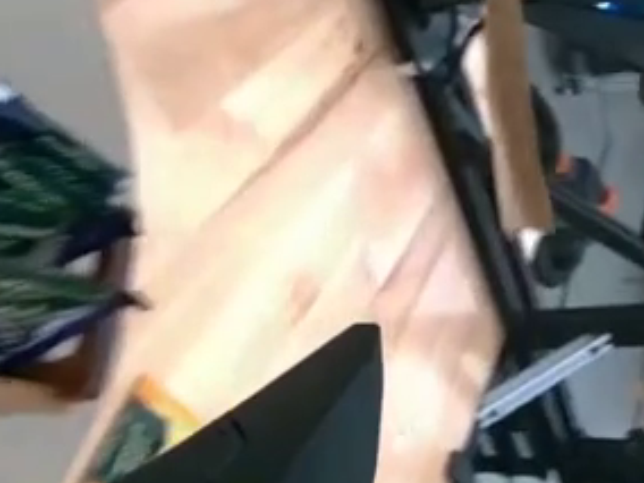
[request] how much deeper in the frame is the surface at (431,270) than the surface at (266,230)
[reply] ~176 millimeters
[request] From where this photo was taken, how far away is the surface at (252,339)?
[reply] ~428 millimeters
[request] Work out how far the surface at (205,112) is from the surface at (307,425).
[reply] ~352 millimeters
